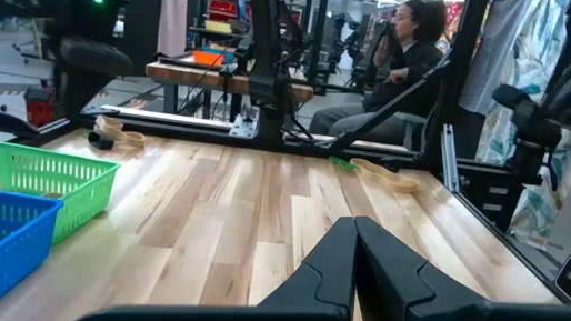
**Say how far the tool tip is from the blue basket seen at (x=9, y=218). (Unit: millimeters) Tell me briefly.**
The blue basket seen at (x=9, y=218) is 376 millimetres away.

